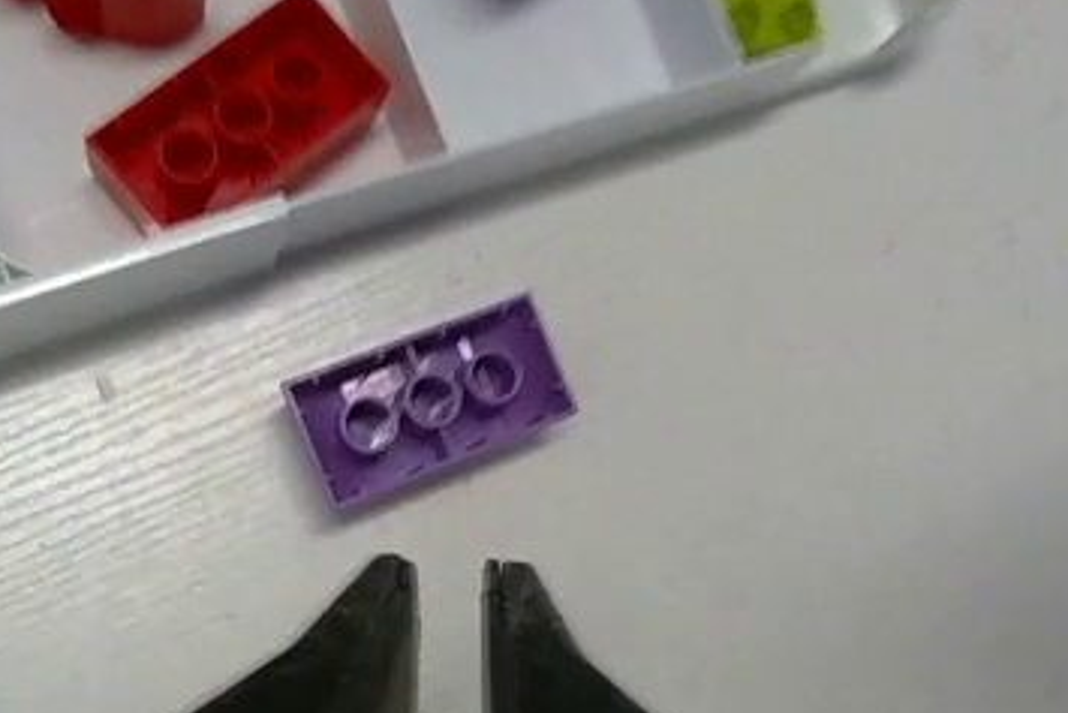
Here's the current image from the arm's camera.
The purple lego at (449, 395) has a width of 3.2 centimetres.
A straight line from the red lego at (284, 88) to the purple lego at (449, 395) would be 8.2 centimetres long.
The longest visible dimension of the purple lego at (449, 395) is 6.2 centimetres.
